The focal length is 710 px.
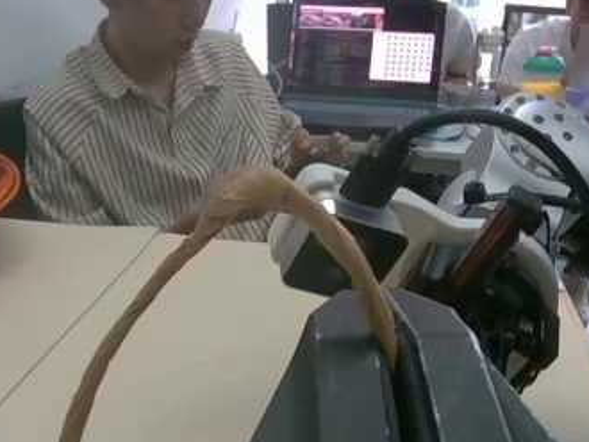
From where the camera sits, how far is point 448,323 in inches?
3.10

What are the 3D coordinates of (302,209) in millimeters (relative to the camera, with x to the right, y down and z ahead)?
(1, -1, 83)

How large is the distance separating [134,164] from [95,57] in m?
0.155

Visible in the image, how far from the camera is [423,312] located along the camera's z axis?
0.265 ft

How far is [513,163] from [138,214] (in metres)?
0.731

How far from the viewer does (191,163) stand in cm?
101.1

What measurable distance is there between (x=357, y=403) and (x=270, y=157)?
0.993 metres

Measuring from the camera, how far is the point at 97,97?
0.982 meters

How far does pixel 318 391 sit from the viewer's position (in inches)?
2.69

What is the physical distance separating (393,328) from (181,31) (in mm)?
904

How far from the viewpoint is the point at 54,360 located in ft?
1.717

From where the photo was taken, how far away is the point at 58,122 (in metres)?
0.975

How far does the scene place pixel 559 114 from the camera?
1.256 ft

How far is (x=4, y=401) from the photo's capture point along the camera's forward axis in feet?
1.552

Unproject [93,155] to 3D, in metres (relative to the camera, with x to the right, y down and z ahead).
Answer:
(-0.282, -0.091, 0.986)

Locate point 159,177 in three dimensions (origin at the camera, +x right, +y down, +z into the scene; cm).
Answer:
(-19.1, -6.2, 99.9)
